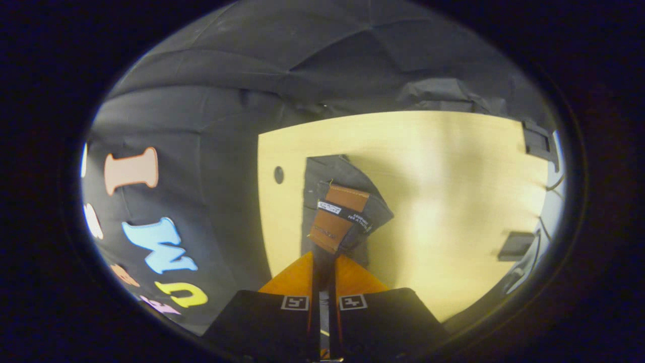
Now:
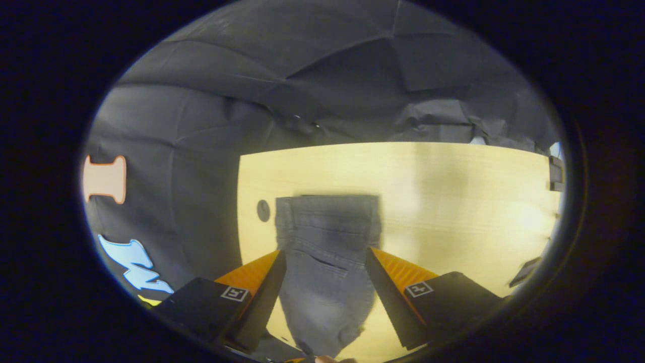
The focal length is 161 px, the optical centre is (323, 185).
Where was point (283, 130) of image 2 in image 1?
[294, 111]
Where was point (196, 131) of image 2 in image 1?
[218, 119]
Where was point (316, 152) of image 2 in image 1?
[316, 127]
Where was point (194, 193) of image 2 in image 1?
[221, 169]
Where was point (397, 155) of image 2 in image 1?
[370, 124]
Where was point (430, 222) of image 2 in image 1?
[397, 172]
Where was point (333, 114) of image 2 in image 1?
[337, 95]
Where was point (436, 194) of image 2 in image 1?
[400, 151]
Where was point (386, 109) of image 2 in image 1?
[386, 88]
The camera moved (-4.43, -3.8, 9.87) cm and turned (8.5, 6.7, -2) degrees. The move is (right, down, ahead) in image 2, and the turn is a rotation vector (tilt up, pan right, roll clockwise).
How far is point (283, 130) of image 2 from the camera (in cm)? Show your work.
Same point in image 1: (294, 111)
Lens distortion: too large to triangulate
Depth by eye ≈ 68.8 cm
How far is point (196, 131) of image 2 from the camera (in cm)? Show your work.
Same point in image 1: (218, 119)
Lens distortion: too large to triangulate
Depth by eye ≈ 37.7 cm
